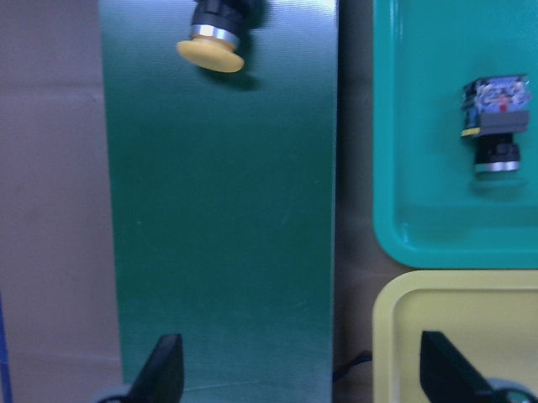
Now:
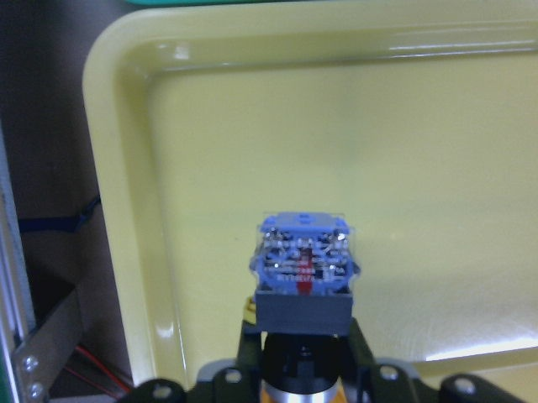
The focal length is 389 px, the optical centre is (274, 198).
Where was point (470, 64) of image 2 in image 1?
out of view
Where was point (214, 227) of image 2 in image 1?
hidden
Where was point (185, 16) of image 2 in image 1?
[443, 275]
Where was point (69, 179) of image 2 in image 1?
[334, 349]
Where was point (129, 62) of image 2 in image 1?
[400, 296]
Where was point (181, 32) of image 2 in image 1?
[439, 284]
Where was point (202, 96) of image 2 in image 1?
[433, 306]
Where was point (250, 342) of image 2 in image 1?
on the gripper
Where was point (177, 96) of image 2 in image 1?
[416, 305]
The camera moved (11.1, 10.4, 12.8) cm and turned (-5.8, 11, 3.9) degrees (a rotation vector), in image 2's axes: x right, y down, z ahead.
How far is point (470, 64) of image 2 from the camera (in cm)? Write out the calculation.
Same point in image 1: out of view, so can't triangulate
Estimated depth ≈ 22.4 cm
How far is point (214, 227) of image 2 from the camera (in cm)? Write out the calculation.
Same point in image 1: hidden, so can't triangulate
Estimated depth ≈ 23.3 cm
